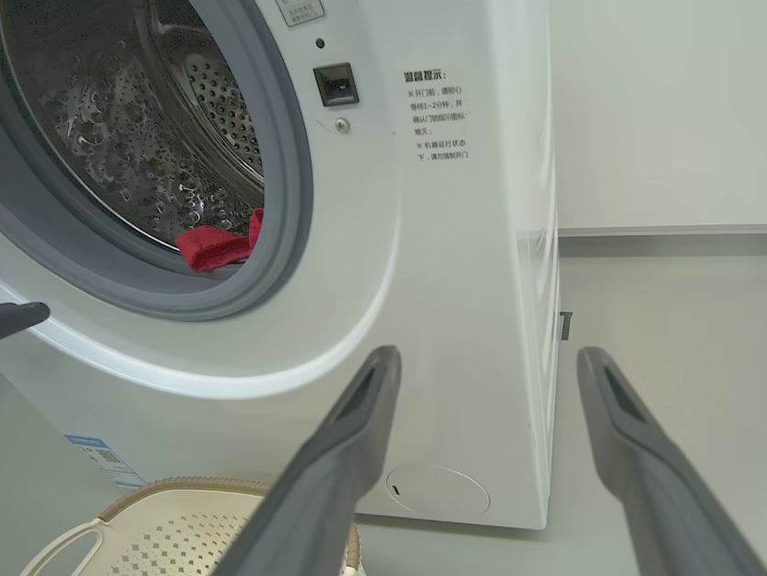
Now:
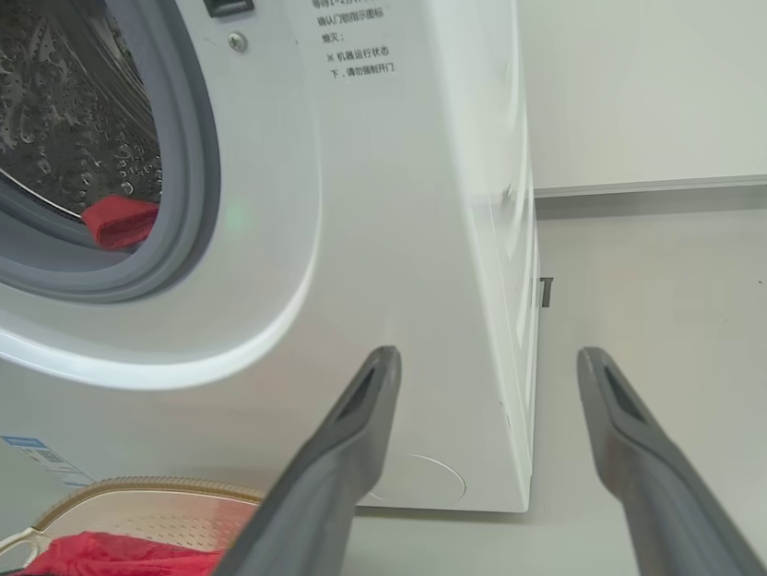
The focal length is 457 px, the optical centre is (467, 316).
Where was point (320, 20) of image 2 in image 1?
[414, 119]
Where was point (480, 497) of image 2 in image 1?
[503, 512]
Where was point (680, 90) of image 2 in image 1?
[697, 144]
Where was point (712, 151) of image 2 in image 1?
[726, 200]
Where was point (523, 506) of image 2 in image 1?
[541, 523]
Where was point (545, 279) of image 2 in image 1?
[565, 313]
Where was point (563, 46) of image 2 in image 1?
[589, 102]
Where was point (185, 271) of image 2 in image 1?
[266, 298]
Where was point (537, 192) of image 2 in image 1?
[561, 232]
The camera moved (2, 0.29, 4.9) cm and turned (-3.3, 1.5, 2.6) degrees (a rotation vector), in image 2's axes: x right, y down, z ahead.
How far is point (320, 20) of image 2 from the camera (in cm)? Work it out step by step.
Same point in image 1: (414, 119)
Lens distortion: small
Corrected for the turn = (414, 119) rotated by (3.3, -1.5, -2.6) degrees = (390, 89)
Parallax in x = 390 - 320 = 70 px
Pixels from centre = 390 - 467 = -77 px
Depth = (focal length * move right - pixels from centre * move ahead) / parallax = (457 * 2 - (-77) * 4.9) / 70 = (914 - (-377.3)) / 70 = 1291.3 / 70 = 18.4 cm
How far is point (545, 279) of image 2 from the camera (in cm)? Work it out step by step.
Same point in image 1: (565, 313)
Lens distortion: small
Corrected for the turn = (565, 313) rotated by (3.3, -1.5, -2.6) degrees = (552, 283)
Parallax in x = 552 - 545 = 7 px, too small to triangulate
Depth by eye ~ 74.7 cm
